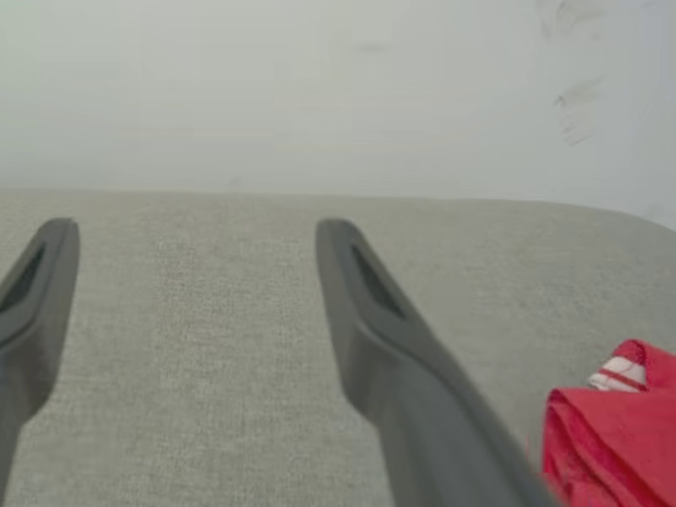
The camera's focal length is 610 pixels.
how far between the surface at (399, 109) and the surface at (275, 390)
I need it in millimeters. 426 millimeters
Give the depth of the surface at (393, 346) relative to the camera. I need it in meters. 0.083 meters
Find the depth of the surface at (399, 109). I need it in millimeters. 650 millimeters
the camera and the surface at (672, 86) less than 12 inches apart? no
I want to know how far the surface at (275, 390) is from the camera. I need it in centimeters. 29.7 centimeters
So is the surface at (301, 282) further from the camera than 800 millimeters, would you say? no
